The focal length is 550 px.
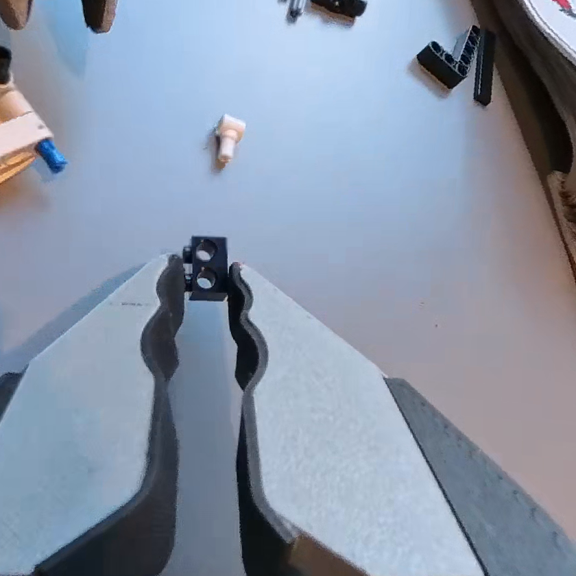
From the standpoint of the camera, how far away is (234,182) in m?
0.19

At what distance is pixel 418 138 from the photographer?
0.25 metres

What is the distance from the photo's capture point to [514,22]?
1.002 feet

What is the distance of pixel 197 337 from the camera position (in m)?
0.16

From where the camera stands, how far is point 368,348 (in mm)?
195

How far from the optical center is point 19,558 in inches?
2.34

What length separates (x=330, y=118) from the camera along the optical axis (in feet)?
0.74

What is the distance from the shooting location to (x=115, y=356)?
95mm

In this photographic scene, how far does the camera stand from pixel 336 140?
0.731 ft
